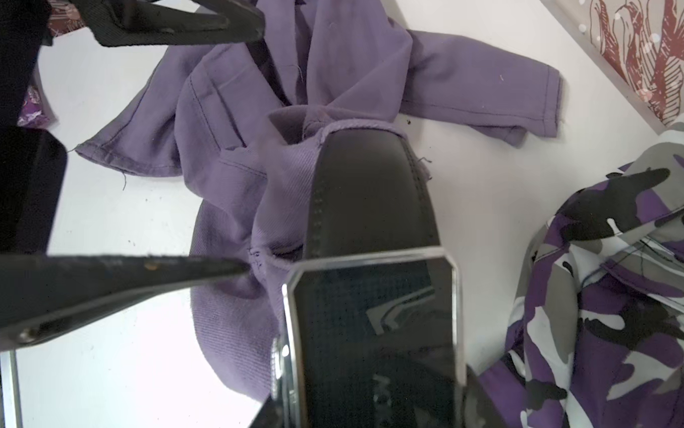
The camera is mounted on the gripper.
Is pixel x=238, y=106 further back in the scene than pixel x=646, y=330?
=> Yes.
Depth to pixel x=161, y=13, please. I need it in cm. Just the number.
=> 16.2
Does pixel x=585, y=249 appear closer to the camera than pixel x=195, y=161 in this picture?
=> Yes.
